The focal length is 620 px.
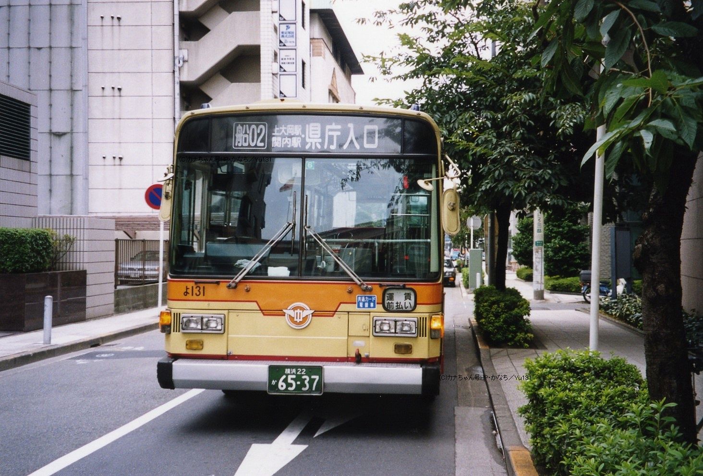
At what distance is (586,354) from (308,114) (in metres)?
3.42

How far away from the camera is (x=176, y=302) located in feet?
19.7

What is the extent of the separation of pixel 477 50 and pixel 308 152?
764 centimetres

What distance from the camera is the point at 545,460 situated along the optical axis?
14.6ft

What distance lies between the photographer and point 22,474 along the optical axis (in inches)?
198

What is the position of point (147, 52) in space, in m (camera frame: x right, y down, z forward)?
(-10.08, -9.18, 30.58)

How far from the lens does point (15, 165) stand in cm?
1387

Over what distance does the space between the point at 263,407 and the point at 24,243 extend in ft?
25.7

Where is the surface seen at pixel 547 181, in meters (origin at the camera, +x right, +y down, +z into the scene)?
(3.26, -0.95, 10.30)

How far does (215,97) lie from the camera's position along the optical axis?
32062mm

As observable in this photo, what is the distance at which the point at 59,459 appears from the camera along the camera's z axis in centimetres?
540

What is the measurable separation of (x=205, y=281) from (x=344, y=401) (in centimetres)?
263

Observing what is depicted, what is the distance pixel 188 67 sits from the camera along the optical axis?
30922 mm

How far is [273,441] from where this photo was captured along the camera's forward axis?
19.4ft

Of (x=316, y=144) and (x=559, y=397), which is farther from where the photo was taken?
(x=316, y=144)

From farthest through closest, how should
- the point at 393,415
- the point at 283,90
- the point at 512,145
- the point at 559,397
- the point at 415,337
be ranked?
the point at 283,90, the point at 512,145, the point at 393,415, the point at 415,337, the point at 559,397

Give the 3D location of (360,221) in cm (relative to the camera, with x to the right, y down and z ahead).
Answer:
(9, -16, 596)

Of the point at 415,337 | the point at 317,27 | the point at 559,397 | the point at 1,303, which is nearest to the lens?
the point at 559,397

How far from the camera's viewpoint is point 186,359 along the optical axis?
5.96m

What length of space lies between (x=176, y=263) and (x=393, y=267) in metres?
2.13

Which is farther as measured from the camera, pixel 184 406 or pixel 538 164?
pixel 538 164

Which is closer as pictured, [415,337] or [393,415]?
[415,337]

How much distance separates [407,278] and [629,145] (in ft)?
10.9
